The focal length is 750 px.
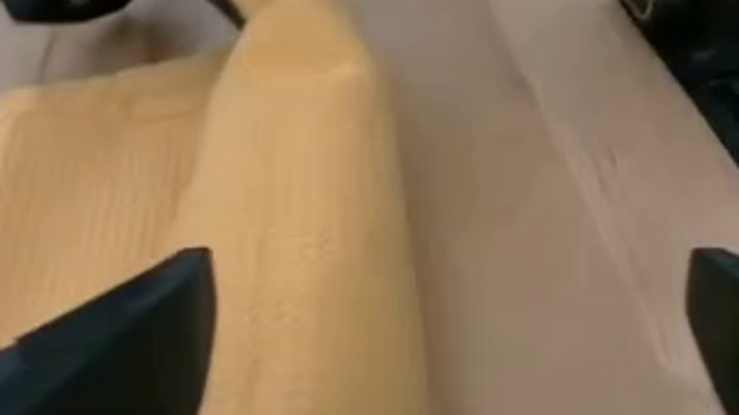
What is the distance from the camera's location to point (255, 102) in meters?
0.201

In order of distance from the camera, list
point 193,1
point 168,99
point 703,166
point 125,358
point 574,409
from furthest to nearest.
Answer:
point 193,1 → point 168,99 → point 703,166 → point 574,409 → point 125,358

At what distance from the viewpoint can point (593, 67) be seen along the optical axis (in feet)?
0.902

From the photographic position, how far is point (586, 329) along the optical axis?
202 mm

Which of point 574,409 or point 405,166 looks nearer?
point 574,409

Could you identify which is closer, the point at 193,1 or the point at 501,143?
the point at 501,143

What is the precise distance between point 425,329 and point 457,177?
2.35 inches

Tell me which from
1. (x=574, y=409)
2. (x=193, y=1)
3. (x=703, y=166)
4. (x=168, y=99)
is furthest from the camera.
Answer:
(x=193, y=1)

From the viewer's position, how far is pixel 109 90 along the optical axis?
0.291 m

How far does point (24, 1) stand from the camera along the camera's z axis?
282 mm

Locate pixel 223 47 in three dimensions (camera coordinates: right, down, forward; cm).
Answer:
(-6.2, -6.9, 31.8)

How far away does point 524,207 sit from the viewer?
23.6cm

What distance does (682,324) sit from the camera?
7.80 inches

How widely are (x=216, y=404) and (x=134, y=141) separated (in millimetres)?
151

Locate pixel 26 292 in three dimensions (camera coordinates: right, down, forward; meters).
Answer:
(-0.107, 0.026, 0.235)

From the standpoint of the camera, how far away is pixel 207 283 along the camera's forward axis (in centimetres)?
10.5

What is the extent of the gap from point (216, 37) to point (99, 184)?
0.094 m

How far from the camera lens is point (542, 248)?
0.223 meters

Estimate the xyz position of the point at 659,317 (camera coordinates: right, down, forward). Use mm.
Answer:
(78, 30, 200)

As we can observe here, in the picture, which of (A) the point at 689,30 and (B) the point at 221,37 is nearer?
(A) the point at 689,30

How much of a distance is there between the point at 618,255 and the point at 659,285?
0.015m

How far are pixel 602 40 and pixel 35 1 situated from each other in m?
0.219

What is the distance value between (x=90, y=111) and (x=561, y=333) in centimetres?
19.3
